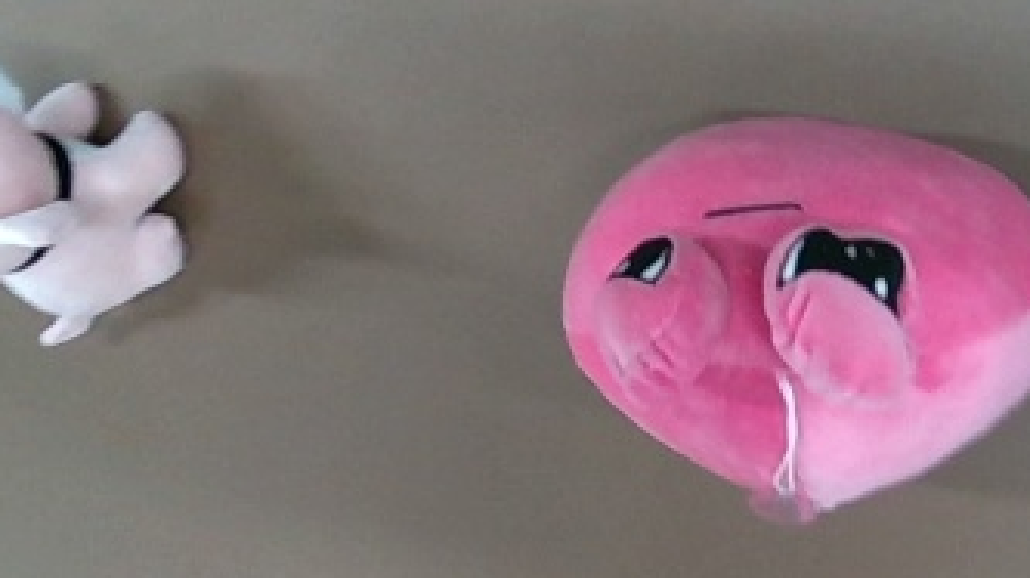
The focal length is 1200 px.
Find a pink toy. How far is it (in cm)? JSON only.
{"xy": [811, 301], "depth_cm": 35.4}
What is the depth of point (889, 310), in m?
0.359
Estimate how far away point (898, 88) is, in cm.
49.9
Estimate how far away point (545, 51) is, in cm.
55.2
